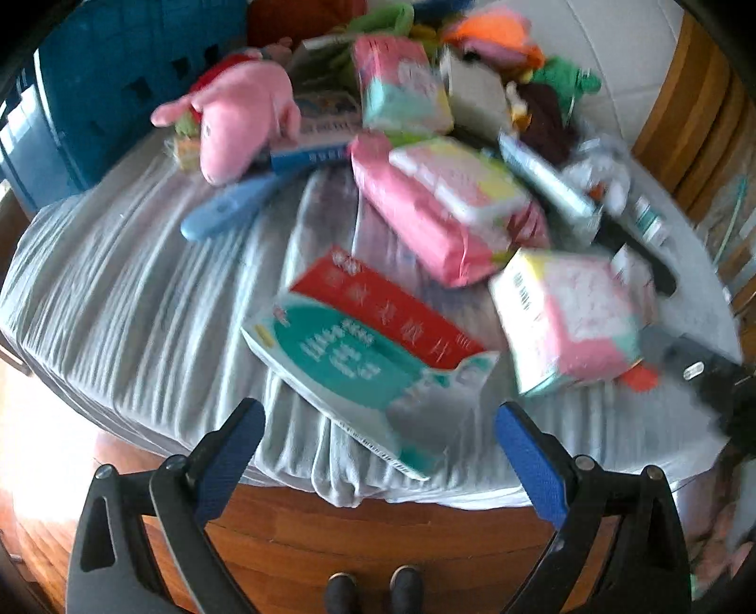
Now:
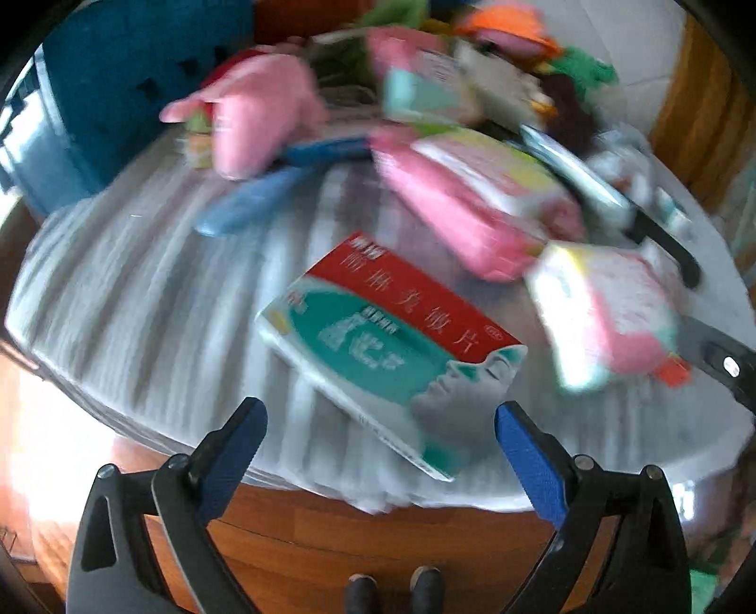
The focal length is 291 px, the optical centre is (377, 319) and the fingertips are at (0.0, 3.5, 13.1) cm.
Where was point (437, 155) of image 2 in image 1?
[411, 166]
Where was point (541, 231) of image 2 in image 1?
[506, 240]
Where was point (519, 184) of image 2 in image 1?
[486, 195]
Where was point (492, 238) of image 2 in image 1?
[457, 248]
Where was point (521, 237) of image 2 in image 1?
[485, 246]
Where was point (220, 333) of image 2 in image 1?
[203, 334]
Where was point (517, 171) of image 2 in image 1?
[485, 182]
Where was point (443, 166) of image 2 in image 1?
[415, 177]
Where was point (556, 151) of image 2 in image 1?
[527, 161]
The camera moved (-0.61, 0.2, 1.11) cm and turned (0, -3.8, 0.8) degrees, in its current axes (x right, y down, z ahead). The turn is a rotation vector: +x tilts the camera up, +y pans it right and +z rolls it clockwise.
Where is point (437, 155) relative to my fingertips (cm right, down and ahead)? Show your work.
Same point in image 1: (411, 166)
Lens distortion: too large to triangulate
Depth by eye: about 16.5 cm
Right of the camera: about 3.9 cm
Down from the camera: about -10.7 cm
From the fingertips = (right, down, depth) - fingertips = (3.9, -10.7, 16.5) - (0.0, 3.5, 13.1) = (3.9, -14.2, 3.4) cm
If I closed now, would that point be between the fingertips? no
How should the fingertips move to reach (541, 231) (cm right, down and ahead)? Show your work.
Same point in image 1: (506, 240)
Lens distortion: too large to triangulate
Depth by eye: about 14.2 cm
Right of the camera: about 9.4 cm
Down from the camera: about -5.0 cm
From the fingertips = (right, down, depth) - fingertips = (9.4, -5.0, 14.2) - (0.0, 3.5, 13.1) = (9.4, -8.5, 1.1) cm
If I closed now, would that point be between the fingertips? no
